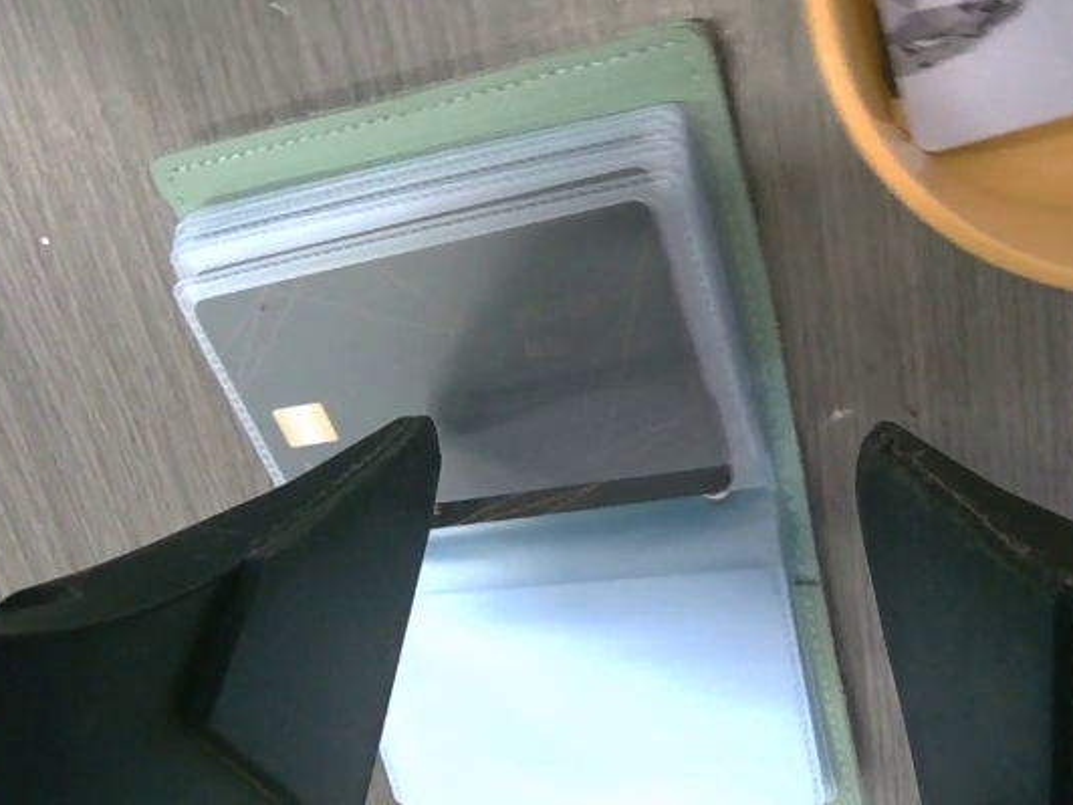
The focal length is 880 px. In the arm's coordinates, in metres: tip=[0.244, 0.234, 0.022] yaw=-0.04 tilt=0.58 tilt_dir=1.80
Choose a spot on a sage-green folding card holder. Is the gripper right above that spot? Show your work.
Sage-green folding card holder: pixel (646, 69)
Spot straight below the gripper: (639, 437)
Offset right in the image ≈ 0.000 m
Offset up in the image ≈ 0.060 m
Image right, in the arm's axes = (cos(yaw), sin(yaw)) = (cos(-0.04), sin(-0.04)) = (0.999, -0.040)
Image up, in the arm's axes = (-sin(yaw), cos(yaw)) = (0.040, 0.999)
Move = offset right × image right + offset up × image up = 0.000 × (0.999, -0.040) + 0.060 × (0.040, 0.999) = (0.002, 0.060) m
New position = tip + move = (0.244, 0.234) + (0.002, 0.060) = (0.246, 0.294) m
Distance to move = √(0.002² + 0.060²) = 0.060 m
Lined up (within 0.02 m)? 0.060 ≥ 0.02, so no
